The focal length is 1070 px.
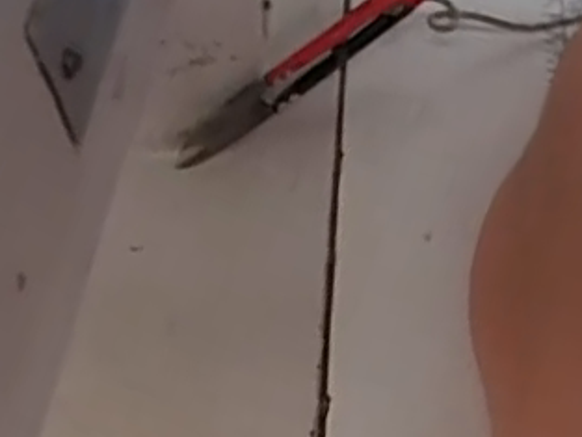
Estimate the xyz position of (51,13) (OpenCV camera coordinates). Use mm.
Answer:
(-32, -28, 144)

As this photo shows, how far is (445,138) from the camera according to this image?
0.39 metres

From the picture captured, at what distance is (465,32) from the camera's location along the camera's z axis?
1.325 ft

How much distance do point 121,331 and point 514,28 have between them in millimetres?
189

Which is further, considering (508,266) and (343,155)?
(343,155)

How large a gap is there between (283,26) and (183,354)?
156 mm

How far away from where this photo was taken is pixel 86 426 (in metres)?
0.32

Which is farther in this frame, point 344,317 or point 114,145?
point 344,317

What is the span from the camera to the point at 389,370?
32.9cm

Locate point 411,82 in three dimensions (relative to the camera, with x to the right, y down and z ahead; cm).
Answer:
(4.5, -5.1, 40.3)

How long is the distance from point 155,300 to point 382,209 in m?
0.08

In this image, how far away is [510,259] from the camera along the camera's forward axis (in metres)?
0.30

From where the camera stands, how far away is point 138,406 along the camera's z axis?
1.064 feet

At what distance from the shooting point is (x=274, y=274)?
0.35 m

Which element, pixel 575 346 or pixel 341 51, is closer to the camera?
pixel 575 346

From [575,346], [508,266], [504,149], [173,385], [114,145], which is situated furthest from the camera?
[504,149]

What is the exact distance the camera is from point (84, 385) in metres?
0.33

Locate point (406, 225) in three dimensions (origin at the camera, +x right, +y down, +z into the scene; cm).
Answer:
(3.9, 0.3, 36.1)

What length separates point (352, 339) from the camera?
13.22 inches

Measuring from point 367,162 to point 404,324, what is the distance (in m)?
0.07

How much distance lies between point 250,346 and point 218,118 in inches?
3.21

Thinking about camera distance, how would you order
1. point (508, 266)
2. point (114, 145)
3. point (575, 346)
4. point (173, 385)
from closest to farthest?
point (114, 145) → point (575, 346) → point (508, 266) → point (173, 385)
